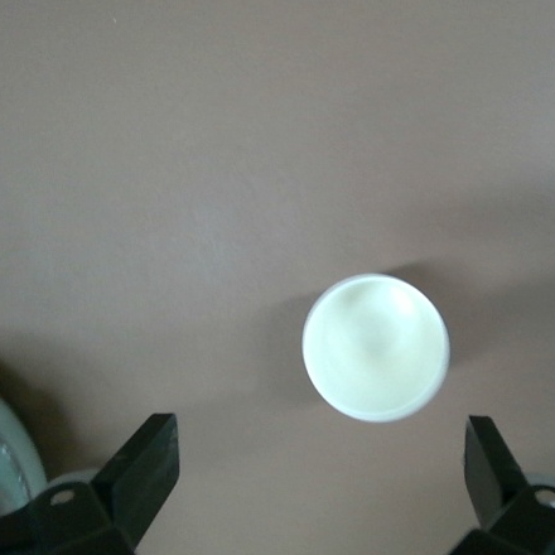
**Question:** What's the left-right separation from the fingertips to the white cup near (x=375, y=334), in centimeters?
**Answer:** Right 2.6 centimetres

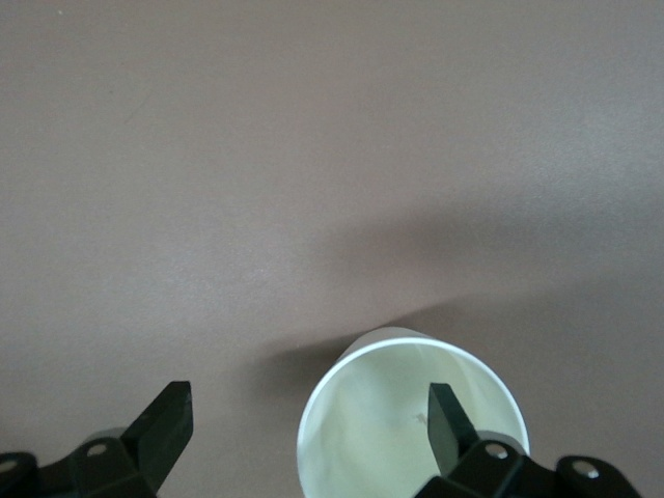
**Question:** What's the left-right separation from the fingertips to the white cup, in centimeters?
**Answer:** Right 2.4 centimetres

